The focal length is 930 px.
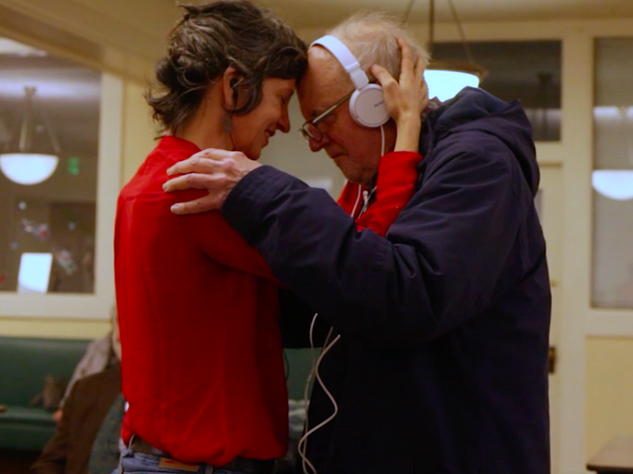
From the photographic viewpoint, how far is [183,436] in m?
1.38

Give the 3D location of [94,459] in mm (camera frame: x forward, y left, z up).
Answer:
(3497, 837, -839)

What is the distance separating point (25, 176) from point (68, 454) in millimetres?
2705

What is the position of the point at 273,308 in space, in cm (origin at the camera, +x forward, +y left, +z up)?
(154, 7, -12)

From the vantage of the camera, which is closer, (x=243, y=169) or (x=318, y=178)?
(x=243, y=169)

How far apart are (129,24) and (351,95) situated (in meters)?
3.87

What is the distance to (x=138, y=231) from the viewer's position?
1.42 m

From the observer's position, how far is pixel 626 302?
19.0 feet

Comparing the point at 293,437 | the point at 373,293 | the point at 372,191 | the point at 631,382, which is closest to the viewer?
the point at 373,293

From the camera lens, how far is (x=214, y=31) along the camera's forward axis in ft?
4.89

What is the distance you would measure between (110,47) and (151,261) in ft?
12.9

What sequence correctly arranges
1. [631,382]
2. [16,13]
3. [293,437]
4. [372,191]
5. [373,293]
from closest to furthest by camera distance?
1. [373,293]
2. [372,191]
3. [293,437]
4. [16,13]
5. [631,382]

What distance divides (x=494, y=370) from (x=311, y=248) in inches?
13.6

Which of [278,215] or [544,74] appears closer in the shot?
[278,215]

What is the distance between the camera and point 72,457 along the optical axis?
3889 millimetres

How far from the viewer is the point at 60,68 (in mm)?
6679

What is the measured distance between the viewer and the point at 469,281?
1258 millimetres

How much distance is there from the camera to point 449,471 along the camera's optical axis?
4.36 ft

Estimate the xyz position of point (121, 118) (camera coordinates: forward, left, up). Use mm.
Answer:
(6381, 1336, 811)

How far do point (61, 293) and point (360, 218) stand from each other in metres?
5.42

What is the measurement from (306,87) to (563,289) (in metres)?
4.52

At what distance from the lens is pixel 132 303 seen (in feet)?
4.75

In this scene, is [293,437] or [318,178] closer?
[293,437]
